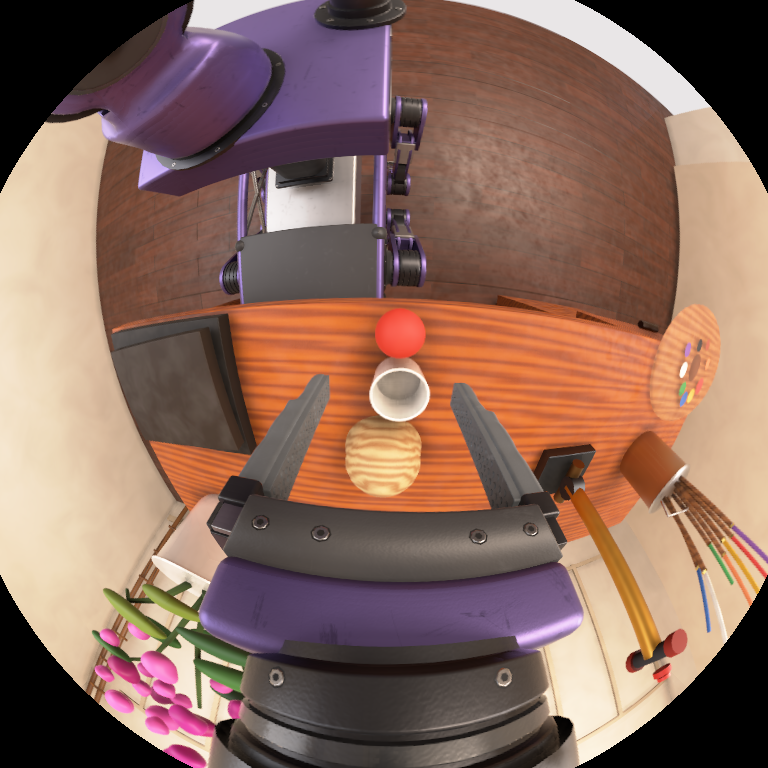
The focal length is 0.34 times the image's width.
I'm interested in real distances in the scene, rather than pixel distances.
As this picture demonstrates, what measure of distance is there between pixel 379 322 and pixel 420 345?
5.0cm

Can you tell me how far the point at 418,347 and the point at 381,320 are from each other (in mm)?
49

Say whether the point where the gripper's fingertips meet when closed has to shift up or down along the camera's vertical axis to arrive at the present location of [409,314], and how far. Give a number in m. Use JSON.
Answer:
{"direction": "up", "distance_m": 0.077}

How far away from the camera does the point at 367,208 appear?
86.3 cm

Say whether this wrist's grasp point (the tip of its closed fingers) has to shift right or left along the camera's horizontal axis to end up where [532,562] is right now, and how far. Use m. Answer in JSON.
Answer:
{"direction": "right", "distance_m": 0.029}

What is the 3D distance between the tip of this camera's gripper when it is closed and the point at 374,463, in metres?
0.18

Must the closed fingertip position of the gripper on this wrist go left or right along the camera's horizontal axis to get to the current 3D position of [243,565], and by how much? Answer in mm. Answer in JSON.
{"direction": "left", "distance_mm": 34}

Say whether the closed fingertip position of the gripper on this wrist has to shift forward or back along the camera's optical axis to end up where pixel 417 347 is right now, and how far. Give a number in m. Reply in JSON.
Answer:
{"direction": "forward", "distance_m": 0.101}

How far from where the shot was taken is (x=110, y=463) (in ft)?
3.51

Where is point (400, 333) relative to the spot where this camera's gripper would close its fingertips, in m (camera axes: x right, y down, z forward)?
(0.012, -0.055, 0.087)

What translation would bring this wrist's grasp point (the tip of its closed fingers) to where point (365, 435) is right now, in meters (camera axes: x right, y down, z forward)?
(-0.030, 0.066, 0.178)

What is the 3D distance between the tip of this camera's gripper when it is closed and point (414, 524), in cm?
11.7

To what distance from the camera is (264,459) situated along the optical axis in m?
0.09

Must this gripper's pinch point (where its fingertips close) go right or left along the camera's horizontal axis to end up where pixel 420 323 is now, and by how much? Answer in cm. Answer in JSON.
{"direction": "right", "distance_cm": 3.4}

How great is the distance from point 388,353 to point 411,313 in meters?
0.05

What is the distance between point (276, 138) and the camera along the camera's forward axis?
13.5 centimetres

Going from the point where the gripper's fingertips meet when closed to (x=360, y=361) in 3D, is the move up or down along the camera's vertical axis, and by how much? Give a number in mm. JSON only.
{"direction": "up", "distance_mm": 34}

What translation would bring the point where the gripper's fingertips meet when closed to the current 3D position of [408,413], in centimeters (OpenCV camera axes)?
(2.6, 3.3, 15.2)

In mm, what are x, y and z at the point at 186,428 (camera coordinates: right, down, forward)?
(-325, 73, 334)

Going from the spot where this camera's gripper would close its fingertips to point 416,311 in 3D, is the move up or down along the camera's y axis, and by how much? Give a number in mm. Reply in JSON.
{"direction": "up", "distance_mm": 93}
